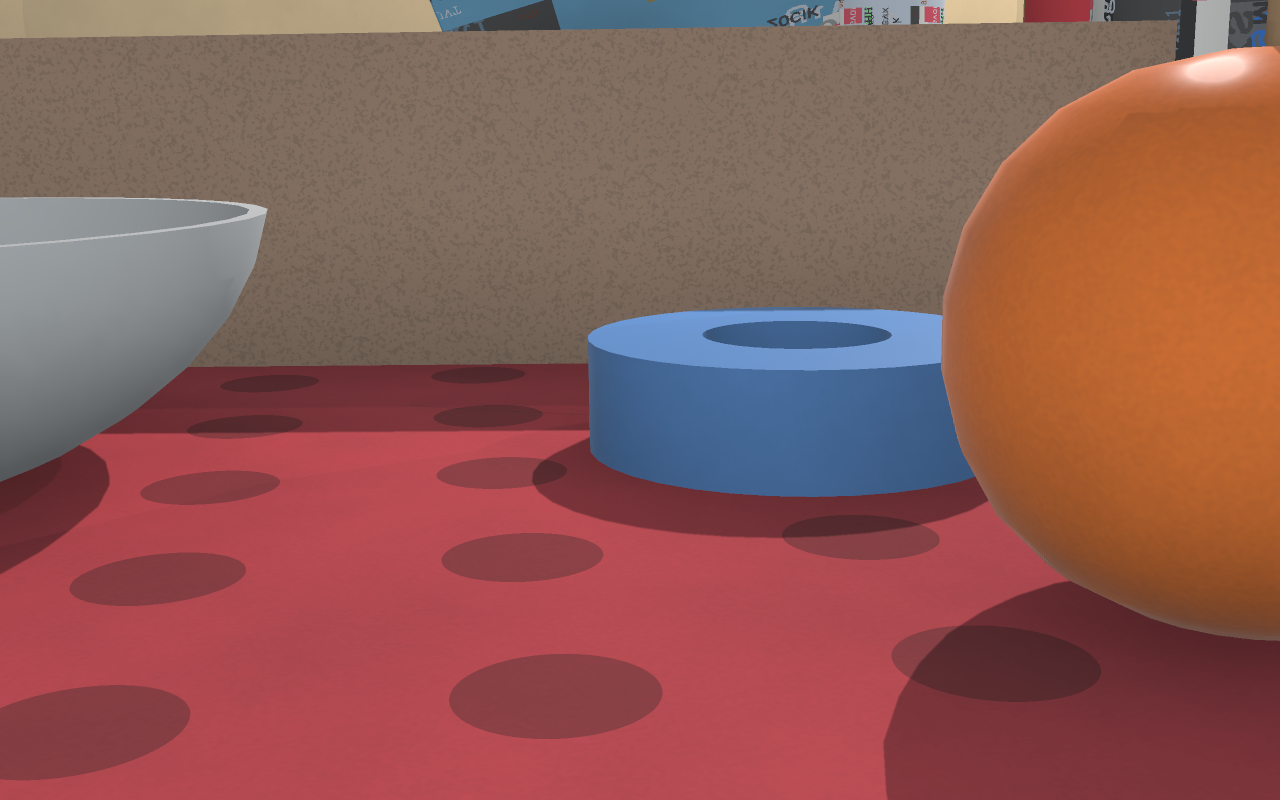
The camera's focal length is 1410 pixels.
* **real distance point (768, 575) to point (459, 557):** 40 mm
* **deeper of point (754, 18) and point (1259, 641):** Point (754, 18)
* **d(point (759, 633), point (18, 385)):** 101 mm
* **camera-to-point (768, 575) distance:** 173 mm
